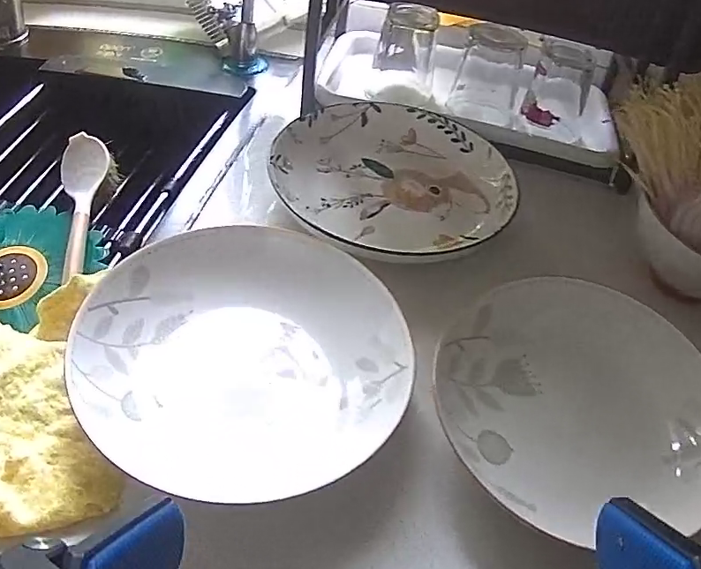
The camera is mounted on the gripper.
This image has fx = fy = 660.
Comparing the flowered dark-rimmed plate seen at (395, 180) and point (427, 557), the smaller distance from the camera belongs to point (427, 557).
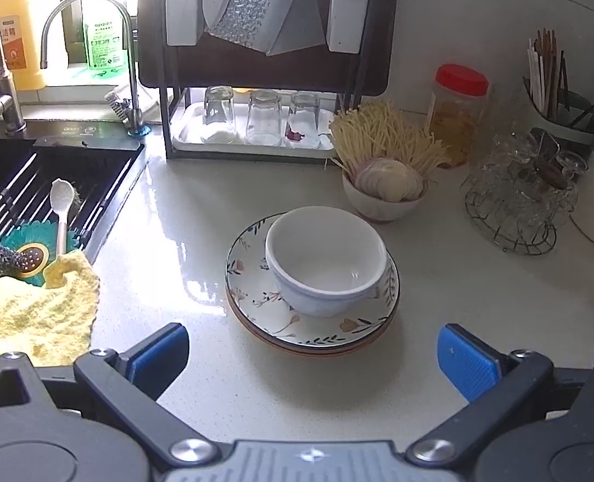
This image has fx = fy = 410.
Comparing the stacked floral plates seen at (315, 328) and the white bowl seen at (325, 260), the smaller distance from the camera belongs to the stacked floral plates.
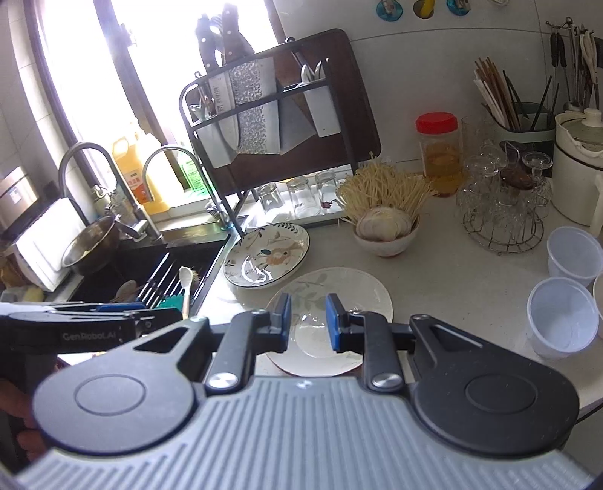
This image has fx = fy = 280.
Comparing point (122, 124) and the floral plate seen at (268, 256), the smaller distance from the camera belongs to the floral plate seen at (268, 256).
